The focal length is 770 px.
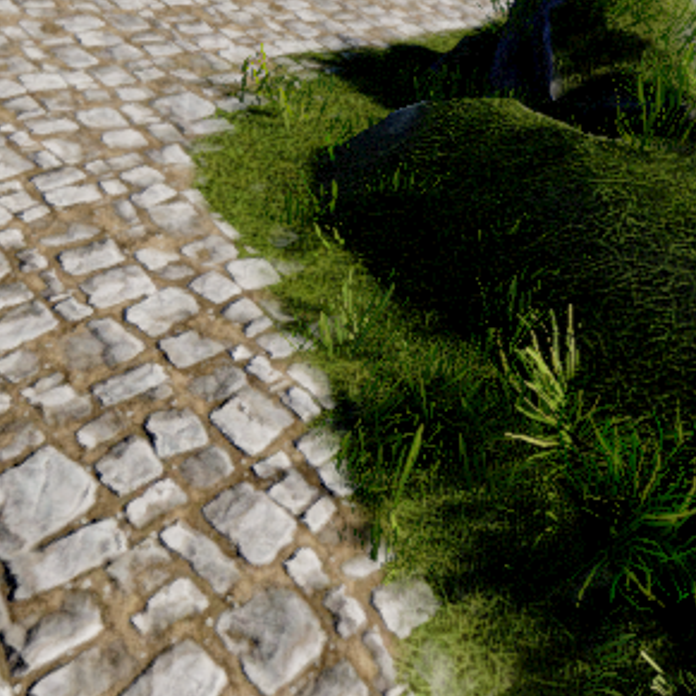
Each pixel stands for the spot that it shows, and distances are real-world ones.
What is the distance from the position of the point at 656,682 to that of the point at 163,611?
215 centimetres

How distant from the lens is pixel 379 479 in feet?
13.1

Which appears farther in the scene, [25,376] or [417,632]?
[25,376]

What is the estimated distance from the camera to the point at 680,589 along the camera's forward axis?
400 cm

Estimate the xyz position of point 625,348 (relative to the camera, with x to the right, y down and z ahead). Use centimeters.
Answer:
(166, -3, 456)

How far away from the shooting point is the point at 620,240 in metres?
4.84

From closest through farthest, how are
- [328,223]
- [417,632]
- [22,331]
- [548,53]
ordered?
1. [417,632]
2. [22,331]
3. [328,223]
4. [548,53]

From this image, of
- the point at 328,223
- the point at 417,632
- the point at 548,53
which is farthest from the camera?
the point at 548,53

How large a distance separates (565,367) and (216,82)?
14.0 feet

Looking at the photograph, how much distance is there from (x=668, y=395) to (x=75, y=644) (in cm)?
325

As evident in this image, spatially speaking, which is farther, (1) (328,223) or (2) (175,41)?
(2) (175,41)

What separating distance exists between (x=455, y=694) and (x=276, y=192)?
3.73 m

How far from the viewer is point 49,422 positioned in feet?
12.9

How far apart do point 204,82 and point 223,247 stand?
2.46 meters

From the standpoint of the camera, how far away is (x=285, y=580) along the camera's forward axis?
363 centimetres

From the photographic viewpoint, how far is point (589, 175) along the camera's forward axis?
16.9 ft

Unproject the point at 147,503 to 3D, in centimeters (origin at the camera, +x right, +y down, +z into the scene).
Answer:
(-92, 68, 374)

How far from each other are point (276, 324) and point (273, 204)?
1.45 m

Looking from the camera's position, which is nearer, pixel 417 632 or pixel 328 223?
pixel 417 632

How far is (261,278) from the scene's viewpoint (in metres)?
5.07

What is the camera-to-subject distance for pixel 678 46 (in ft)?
23.4

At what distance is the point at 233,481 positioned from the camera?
3.89 metres

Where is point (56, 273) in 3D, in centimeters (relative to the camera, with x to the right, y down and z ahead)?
(-175, -48, 466)
